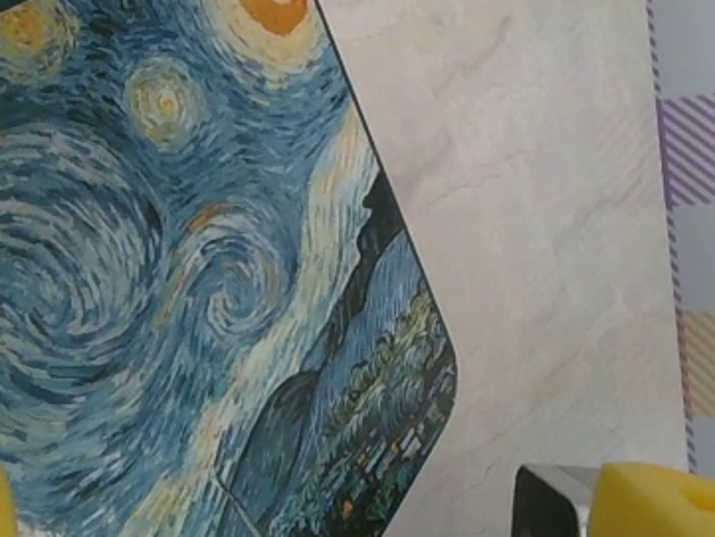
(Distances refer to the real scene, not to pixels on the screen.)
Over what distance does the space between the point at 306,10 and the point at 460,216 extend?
0.21 metres

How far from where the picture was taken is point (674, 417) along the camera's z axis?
0.59 m

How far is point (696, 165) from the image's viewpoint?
0.65 m

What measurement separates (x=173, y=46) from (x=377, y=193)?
0.199ft

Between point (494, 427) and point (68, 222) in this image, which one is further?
point (494, 427)

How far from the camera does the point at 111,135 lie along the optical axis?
11.5 cm

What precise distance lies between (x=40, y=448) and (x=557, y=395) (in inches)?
14.12

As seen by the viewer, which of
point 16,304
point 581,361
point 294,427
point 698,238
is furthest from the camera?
point 698,238

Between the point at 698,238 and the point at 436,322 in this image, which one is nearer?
the point at 436,322

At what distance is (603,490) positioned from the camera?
0.10m

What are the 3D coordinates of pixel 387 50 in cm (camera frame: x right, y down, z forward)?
(1.2, -8.8, 31.0)

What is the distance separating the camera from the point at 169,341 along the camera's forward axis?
123 mm

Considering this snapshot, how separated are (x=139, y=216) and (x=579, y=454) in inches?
15.06

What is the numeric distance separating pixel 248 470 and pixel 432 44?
24.6 cm

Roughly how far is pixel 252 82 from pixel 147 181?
0.03 metres

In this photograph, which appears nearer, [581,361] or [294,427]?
[294,427]

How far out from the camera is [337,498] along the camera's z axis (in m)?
0.16

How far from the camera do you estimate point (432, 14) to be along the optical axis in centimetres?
33.9

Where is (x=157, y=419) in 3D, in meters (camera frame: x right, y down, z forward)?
(-0.031, 0.023, 0.121)

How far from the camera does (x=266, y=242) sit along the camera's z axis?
0.464ft

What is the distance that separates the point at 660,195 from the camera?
0.59 metres

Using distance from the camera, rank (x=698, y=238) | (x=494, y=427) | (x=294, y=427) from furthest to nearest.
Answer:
1. (x=698, y=238)
2. (x=494, y=427)
3. (x=294, y=427)

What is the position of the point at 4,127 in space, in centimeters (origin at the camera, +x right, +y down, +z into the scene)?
(-4.8, -1.9, 10.0)
